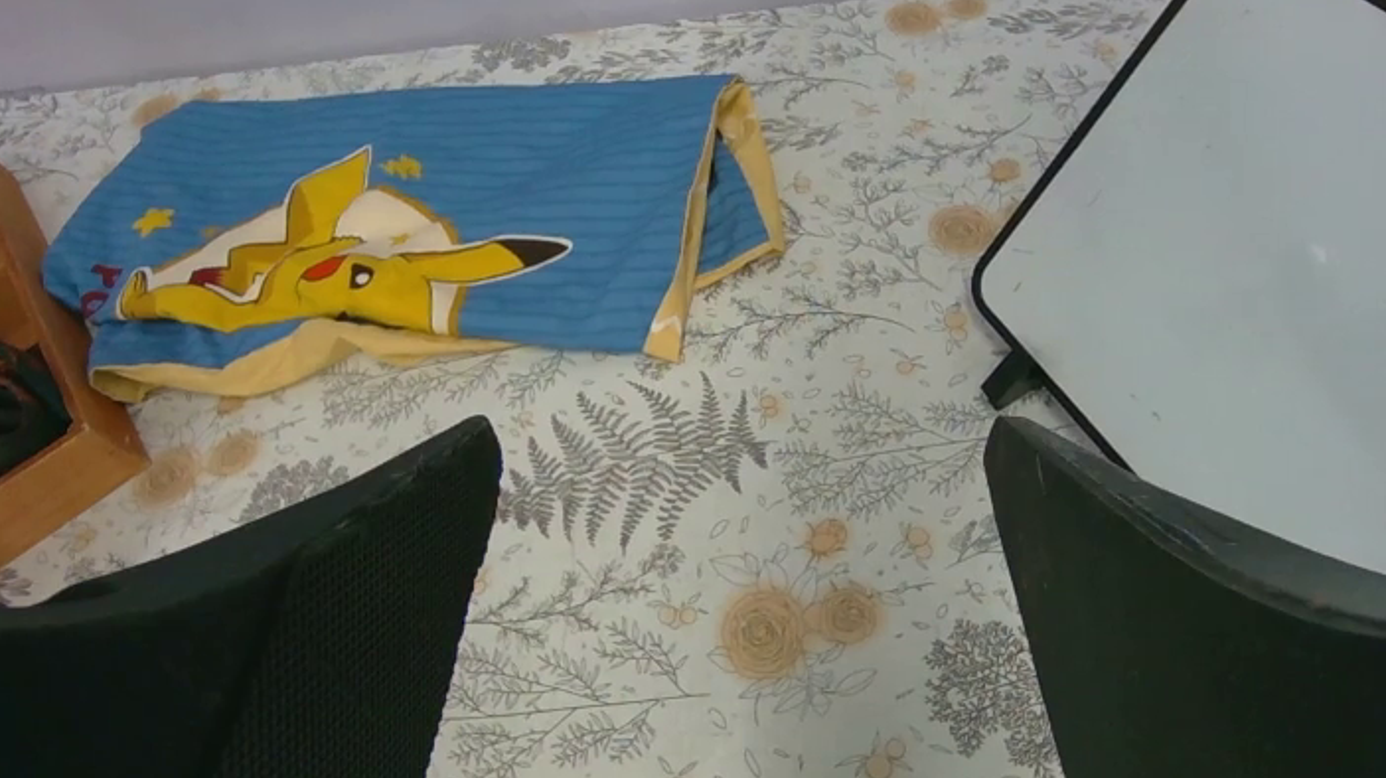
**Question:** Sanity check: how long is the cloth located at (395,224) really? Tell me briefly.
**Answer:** I'd put the cloth located at (395,224) at 19.1 in.

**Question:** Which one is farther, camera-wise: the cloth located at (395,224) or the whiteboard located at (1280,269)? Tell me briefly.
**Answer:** I think the cloth.

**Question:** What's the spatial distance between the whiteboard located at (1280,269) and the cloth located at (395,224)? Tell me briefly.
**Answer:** It comes to 19.9 in.

